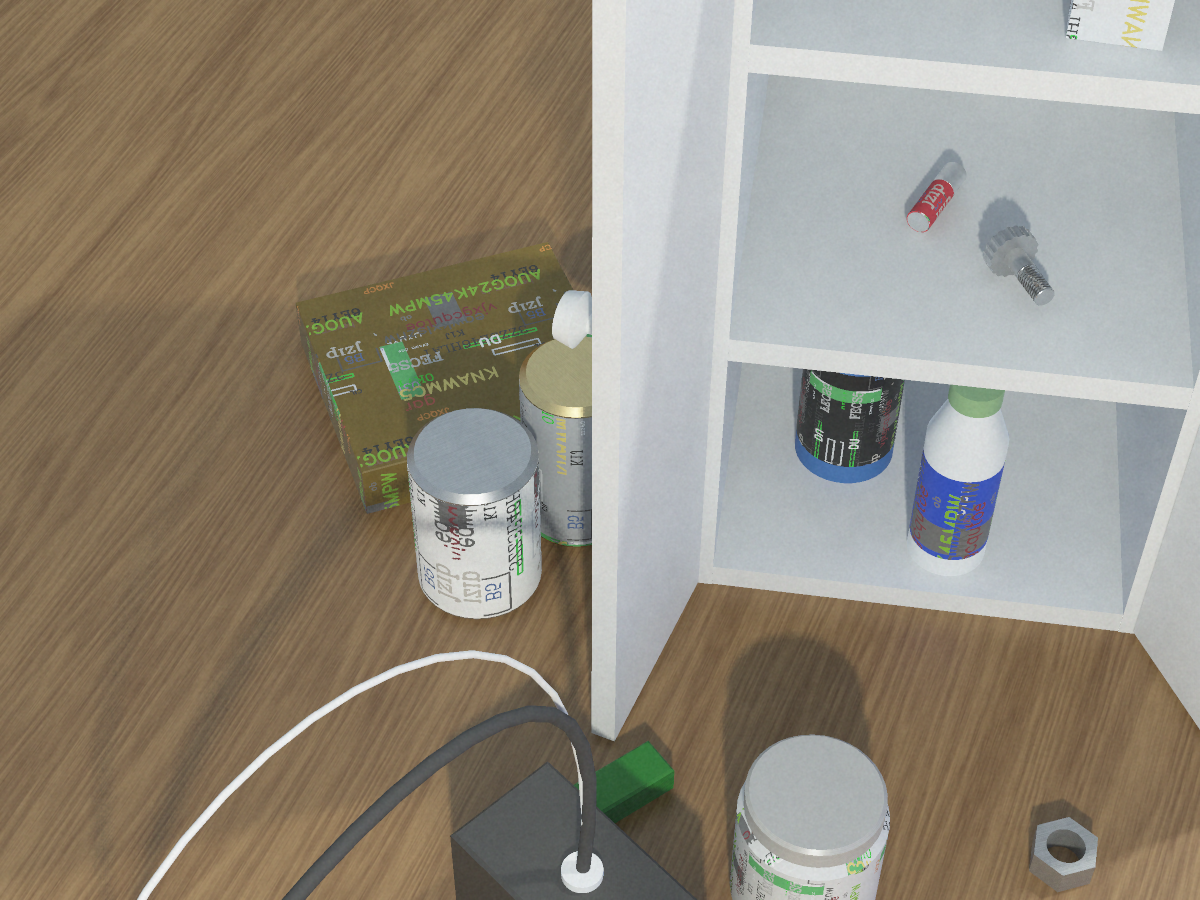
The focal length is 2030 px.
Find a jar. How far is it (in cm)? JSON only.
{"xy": [810, 823], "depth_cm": 99.1}
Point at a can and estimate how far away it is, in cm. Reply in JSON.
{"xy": [476, 512], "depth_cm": 112.1}
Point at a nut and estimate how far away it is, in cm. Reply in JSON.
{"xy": [1067, 839], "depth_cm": 108.6}
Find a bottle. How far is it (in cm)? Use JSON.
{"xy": [958, 481], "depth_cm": 113.9}
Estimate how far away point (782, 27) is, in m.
0.94
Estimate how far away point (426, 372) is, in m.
1.28
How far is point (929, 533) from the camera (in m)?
1.18
